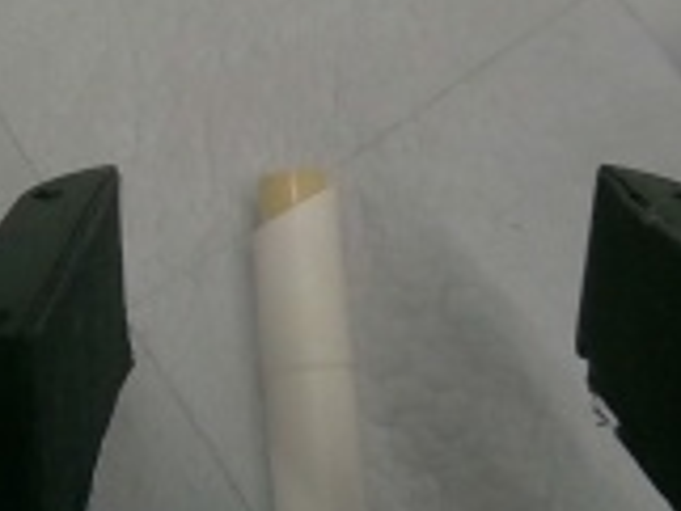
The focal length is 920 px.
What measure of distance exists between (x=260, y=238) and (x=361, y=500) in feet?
0.12

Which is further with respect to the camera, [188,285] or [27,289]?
[188,285]

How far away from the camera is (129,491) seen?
13.2 cm

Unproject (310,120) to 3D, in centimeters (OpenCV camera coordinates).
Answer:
(-0.5, -2.1, 14.3)

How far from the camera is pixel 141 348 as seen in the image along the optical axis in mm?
136

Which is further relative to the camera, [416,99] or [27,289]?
[416,99]

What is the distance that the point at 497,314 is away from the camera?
0.451 feet

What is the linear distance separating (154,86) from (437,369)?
62mm

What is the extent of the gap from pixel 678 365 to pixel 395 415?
0.182 ft

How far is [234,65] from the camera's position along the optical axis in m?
0.14

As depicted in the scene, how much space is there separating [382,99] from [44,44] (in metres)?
0.06

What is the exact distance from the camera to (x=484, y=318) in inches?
5.41

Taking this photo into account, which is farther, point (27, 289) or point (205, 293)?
point (205, 293)

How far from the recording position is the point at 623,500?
0.13 m

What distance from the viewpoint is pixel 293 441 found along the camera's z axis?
0.12 m

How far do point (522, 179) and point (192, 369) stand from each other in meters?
0.06

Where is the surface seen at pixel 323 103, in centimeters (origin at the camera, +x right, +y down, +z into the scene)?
(-0.3, -2.4, 14.4)

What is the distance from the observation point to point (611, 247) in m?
0.10

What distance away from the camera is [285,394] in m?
0.12

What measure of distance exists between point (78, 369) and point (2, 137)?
0.08m

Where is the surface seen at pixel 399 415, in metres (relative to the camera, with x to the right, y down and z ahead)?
(0.008, 0.023, 0.135)
